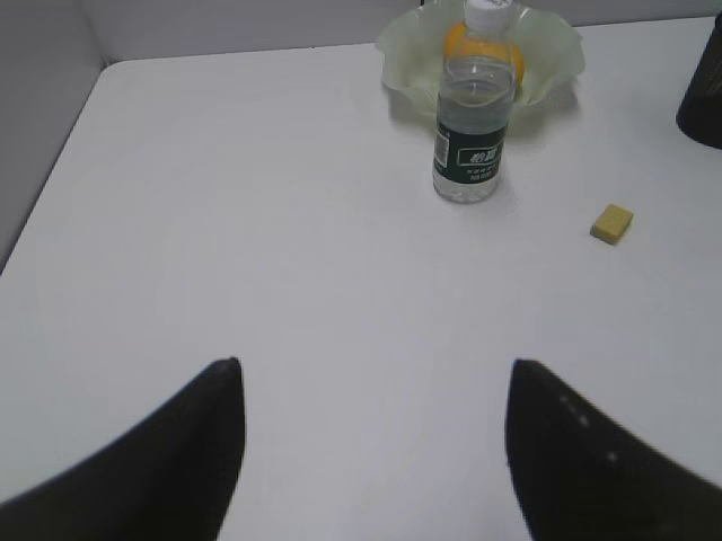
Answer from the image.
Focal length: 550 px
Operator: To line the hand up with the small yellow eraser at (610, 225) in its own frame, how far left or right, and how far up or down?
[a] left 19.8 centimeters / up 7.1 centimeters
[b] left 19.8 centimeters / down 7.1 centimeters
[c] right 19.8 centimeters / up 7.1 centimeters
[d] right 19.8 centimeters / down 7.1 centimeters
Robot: d
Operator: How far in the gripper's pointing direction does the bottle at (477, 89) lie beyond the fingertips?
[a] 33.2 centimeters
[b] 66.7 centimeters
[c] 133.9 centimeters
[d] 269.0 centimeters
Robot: a
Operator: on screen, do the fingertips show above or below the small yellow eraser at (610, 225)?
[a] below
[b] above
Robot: a
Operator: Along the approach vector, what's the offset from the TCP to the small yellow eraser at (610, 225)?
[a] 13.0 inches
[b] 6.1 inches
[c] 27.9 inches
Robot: a
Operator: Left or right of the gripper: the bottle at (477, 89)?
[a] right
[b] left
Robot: a
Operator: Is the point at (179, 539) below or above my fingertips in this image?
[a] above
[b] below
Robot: b
